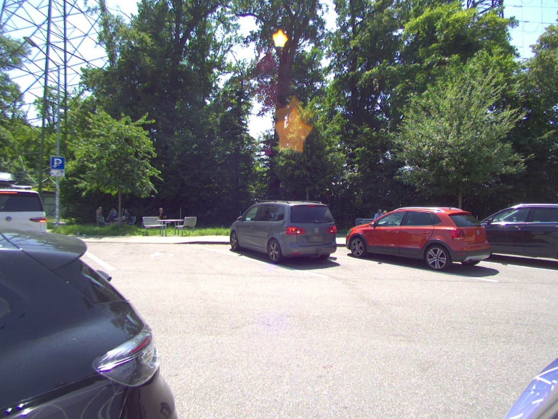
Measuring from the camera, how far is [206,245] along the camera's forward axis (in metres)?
12.7

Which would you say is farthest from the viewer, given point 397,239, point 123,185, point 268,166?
point 268,166

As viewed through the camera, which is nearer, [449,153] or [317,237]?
[317,237]

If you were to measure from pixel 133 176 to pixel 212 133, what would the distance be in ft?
38.7

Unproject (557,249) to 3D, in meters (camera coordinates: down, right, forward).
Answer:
(0.96, 6.98, 8.97)

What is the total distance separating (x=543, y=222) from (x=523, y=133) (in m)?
15.5

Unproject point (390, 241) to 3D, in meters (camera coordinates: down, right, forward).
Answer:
(0.83, 3.00, 9.53)

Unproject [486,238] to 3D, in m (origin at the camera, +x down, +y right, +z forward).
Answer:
(0.68, 5.03, 8.60)

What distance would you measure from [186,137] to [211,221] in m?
6.92

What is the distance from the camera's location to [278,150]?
1884 centimetres

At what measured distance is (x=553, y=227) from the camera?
29.6ft

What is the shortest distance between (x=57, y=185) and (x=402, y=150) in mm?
27759

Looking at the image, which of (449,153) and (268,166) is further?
(268,166)

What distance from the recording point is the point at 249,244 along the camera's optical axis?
10.6 m

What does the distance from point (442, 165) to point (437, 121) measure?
2.34 m

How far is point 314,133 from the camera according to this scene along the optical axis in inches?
736

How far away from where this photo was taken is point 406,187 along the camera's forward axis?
935 inches

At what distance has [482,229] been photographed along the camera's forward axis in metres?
8.40

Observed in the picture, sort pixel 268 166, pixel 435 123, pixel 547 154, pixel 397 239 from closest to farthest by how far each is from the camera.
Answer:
pixel 397 239 < pixel 435 123 < pixel 547 154 < pixel 268 166

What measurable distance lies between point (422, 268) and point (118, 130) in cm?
1609

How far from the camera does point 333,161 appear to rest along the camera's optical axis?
59.6 feet

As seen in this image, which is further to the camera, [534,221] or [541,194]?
[541,194]

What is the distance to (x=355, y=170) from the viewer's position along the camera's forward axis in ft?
91.7
